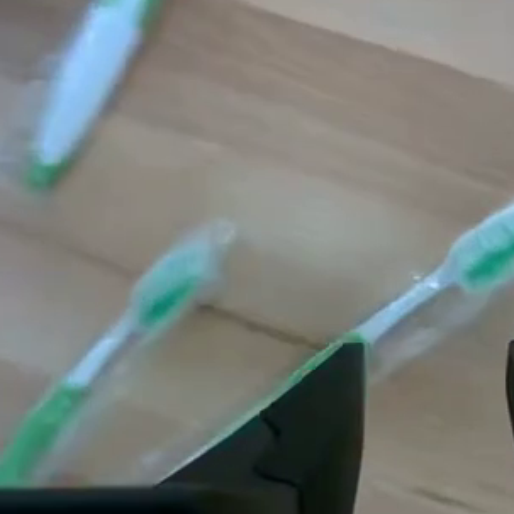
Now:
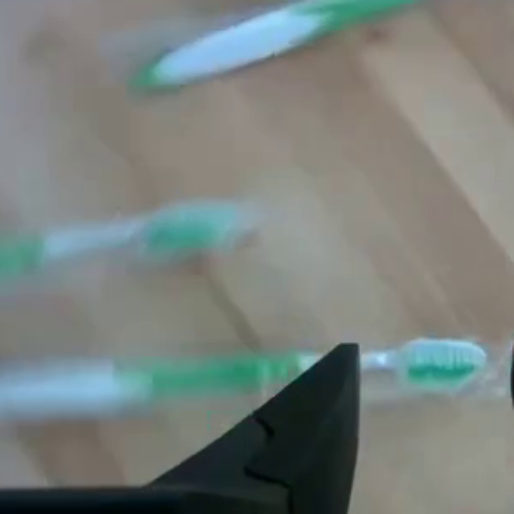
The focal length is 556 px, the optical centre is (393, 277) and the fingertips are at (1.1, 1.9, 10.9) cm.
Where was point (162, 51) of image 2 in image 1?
[27, 139]
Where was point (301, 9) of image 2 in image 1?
out of view
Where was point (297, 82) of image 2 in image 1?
[173, 72]
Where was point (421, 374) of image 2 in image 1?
[485, 268]
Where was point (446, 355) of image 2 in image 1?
[497, 235]
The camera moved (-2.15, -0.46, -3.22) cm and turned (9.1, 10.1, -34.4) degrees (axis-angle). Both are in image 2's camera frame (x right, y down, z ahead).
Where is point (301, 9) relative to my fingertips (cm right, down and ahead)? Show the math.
Same point in image 1: out of view, so can't triangulate
Estimated depth ≈ 20.0 cm
Right of the camera = (x − centre x) × depth / focal length = (301 − 393) × 20.0 / 556 = -3.3 cm
Down from the camera = (y − centre y) × depth / focal length = (9 − 277) × 20.0 / 556 = -9.6 cm
Offset = (right, down, depth) − fingertips = (-3.3, -9.6, 20.0) − (1.1, 1.9, 10.9) = (-4.4, -11.5, 9.1) cm
Would closing now pinch that exact spot? no
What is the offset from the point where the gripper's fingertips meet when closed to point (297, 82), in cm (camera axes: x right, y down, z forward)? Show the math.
Same point in image 1: (173, 72)
Lens distortion: small
Without the rotation = (173, 72) rotated by (-9.1, -10.1, 34.4) degrees = (209, 38)
Shift in x = 209 − 297 = -88 px
Pixels from centre = 209 − 393 = -184 px
Depth = (focal length × move right − pixels from centre × move ahead) / shift = (556 × (-2.15) − (-184) × (-3.22)) / (-88) = (-1195.4 − 592.48) / (-88) = -1787.88 / (-88) = 20.3 cm
Right of the camera = (x − centre x) × depth / focal length = (297 − 393) × 20.3 / 556 = -3.5 cm
Down from the camera = (y − centre y) × depth / focal length = (82 − 277) × 20.3 / 556 = -7.1 cm
Offset = (right, down, depth) − fingertips = (-3.5, -7.1, 20.3) − (1.1, 1.9, 10.9) = (-4.6, -9.0, 9.4) cm
Would closing now pinch that exact spot? no
